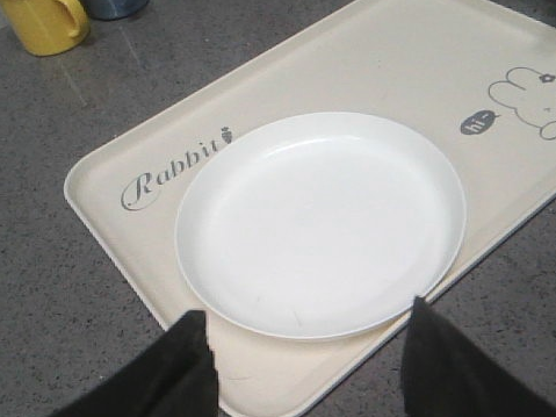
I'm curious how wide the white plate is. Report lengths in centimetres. Around 18.2 cm, I'd say.
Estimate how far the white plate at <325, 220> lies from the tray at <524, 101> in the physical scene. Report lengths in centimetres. It comes to 18.0 cm.
